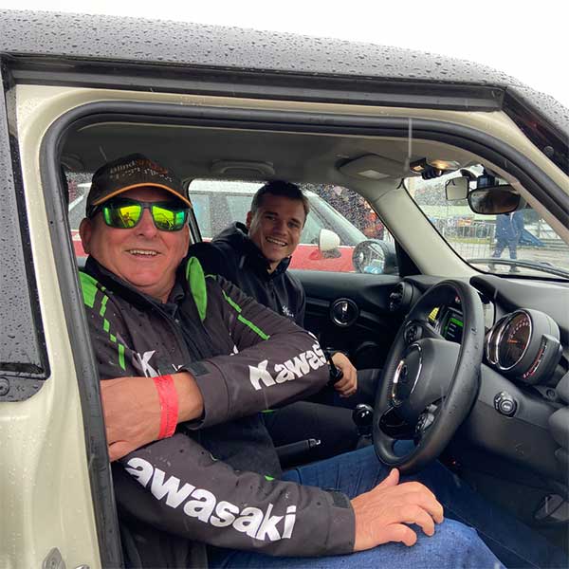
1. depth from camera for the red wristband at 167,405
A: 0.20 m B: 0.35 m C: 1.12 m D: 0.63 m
C
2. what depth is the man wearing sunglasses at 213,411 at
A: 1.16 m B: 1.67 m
A
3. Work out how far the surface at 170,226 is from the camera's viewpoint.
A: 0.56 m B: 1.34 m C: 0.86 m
B
